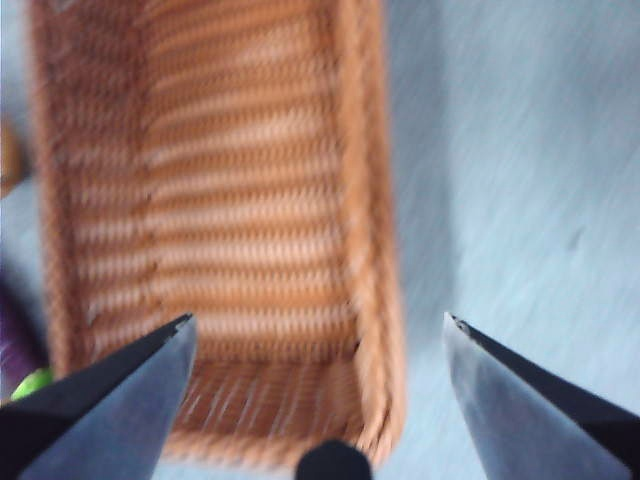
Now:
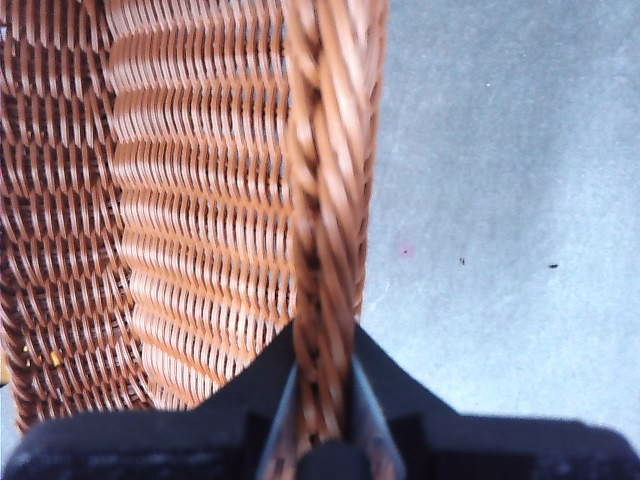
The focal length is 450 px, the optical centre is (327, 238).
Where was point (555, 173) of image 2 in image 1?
[553, 125]
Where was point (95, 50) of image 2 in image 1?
out of view
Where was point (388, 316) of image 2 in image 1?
hidden
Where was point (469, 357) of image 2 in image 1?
hidden
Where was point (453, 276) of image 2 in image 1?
[451, 274]
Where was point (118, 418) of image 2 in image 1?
on the gripper
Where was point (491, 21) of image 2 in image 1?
out of view
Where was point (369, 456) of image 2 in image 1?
on the gripper
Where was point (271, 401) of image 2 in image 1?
on the gripper
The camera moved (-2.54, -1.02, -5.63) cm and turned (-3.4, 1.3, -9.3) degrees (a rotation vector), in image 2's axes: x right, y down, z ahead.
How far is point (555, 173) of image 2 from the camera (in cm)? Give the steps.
In image 1: (553, 125)
Lens distortion: small
With the camera's turn undone = (553, 125) rotated by (3.4, -1.3, 9.3) degrees = (561, 135)
Parallax in y = 135 - 173 = -38 px
Pixels from centre = 135 - 238 = -103 px
Depth = (focal length * move down - pixels from centre * move ahead) / parallax = (450 * (-1.02) - (-103) * (-5.63)) / (-38) = (-459 - 579.89) / (-38) = -1038.89 / (-38) = 27.3 cm
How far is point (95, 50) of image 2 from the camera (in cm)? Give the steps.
In image 1: out of view, so can't triangulate
Estimated depth ~ 22.9 cm
